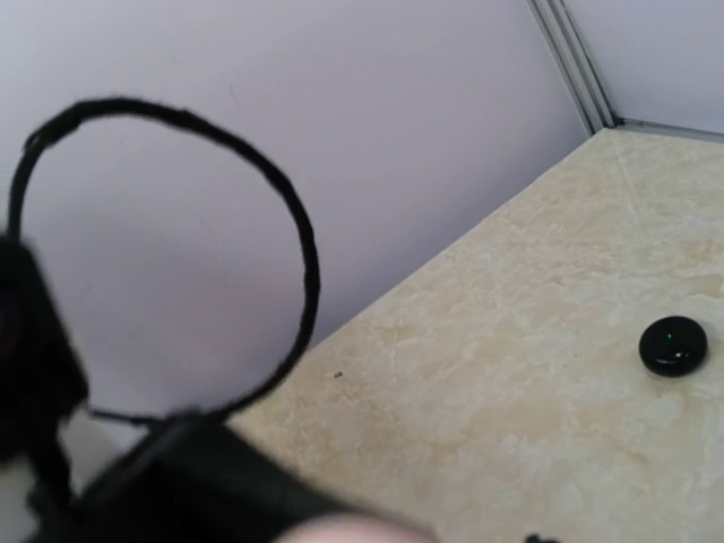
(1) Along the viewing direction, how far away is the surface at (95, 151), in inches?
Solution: Around 23.9in
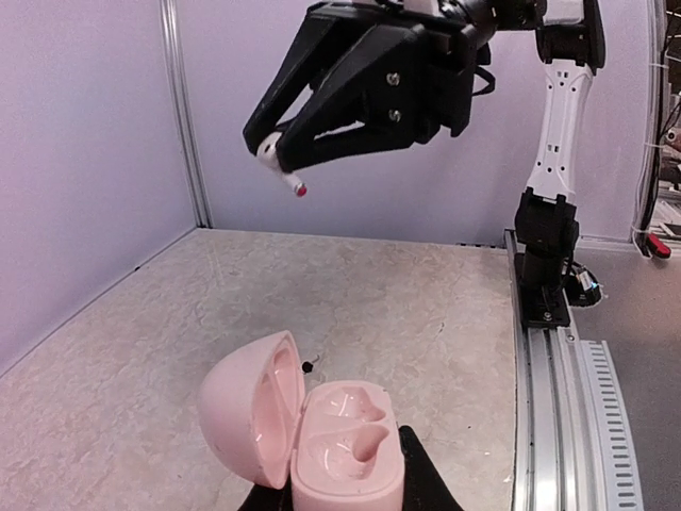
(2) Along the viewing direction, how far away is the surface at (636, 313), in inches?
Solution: Around 16.9in
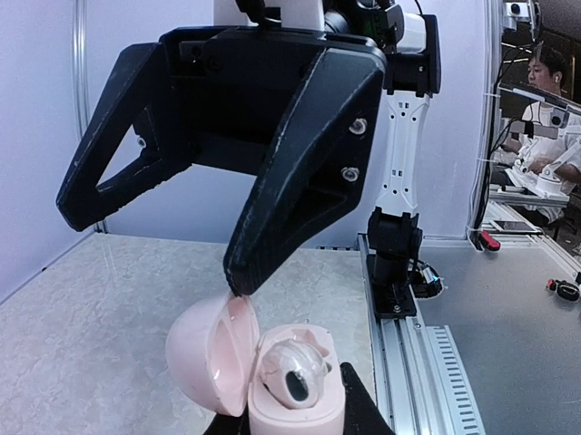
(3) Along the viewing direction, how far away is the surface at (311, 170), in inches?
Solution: Around 3.3in
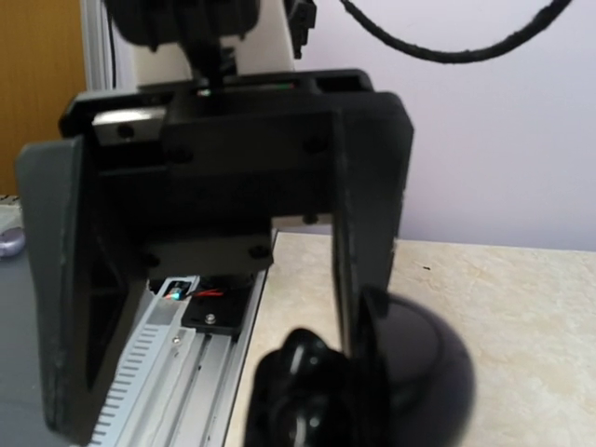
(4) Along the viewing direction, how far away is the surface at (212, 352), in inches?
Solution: Around 19.4in
